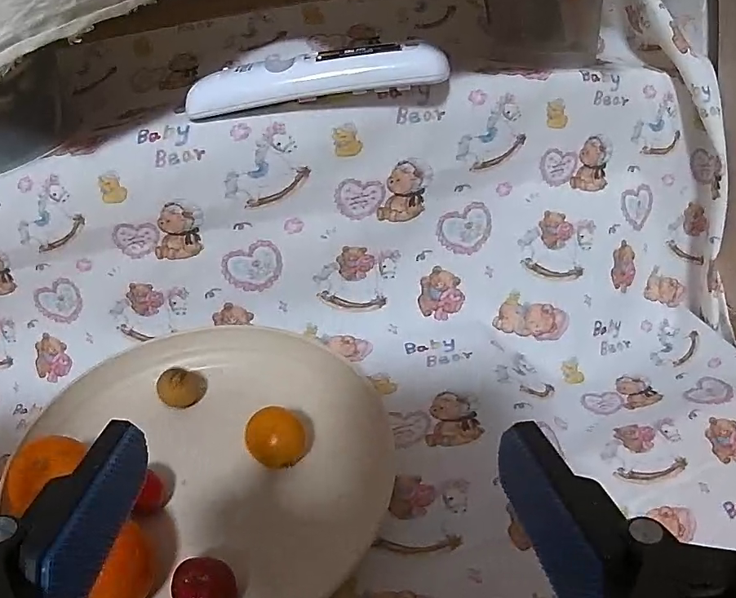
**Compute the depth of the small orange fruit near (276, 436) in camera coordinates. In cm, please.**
The small orange fruit near (276, 436) sits about 22.0 cm away.

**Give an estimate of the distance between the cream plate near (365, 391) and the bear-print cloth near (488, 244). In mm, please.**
Around 133 mm, point to point.

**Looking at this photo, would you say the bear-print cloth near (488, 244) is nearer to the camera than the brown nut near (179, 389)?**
nope

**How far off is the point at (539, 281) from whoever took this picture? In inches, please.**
The camera is 12.2 in from the point at (539, 281).

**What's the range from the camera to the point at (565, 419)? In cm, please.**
It's roughly 26.4 cm from the lens.

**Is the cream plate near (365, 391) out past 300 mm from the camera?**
nope

